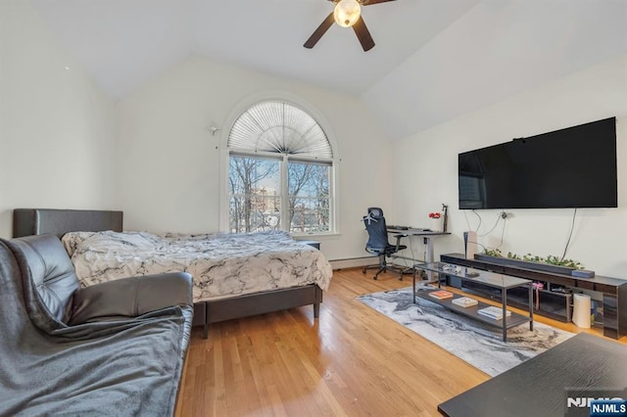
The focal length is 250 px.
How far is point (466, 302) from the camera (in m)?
2.420
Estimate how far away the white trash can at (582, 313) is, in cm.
229.7
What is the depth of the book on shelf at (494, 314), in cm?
221.1
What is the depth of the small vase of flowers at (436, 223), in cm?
405.5
